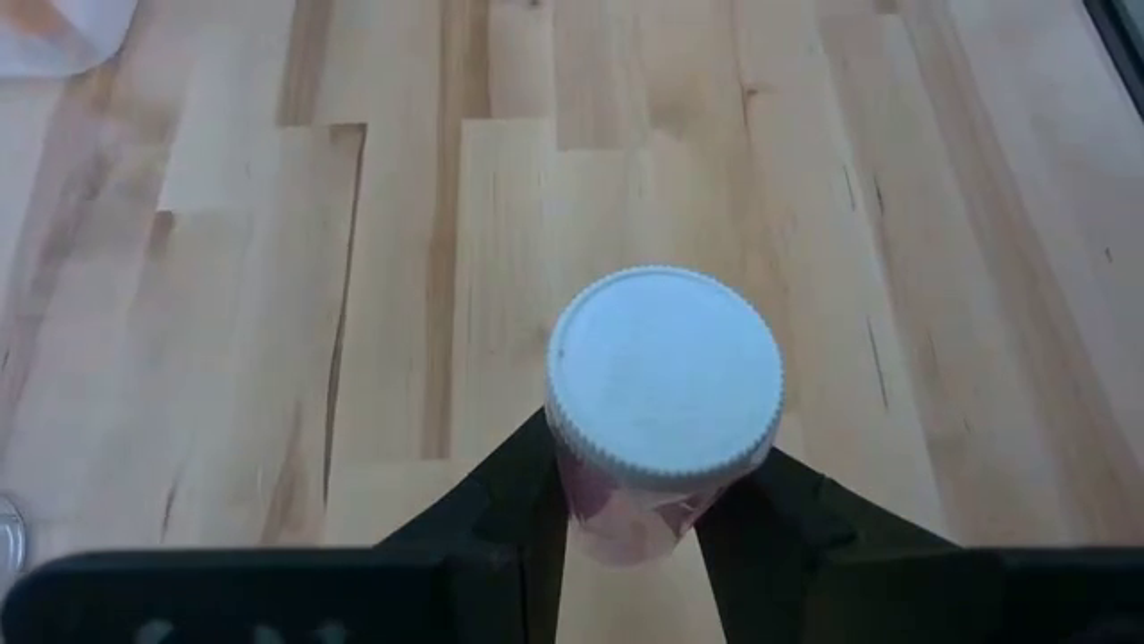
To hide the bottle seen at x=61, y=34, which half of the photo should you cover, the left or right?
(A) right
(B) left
B
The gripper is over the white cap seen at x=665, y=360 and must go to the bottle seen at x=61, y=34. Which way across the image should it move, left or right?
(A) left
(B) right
A
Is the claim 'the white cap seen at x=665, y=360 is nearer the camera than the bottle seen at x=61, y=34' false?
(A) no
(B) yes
A
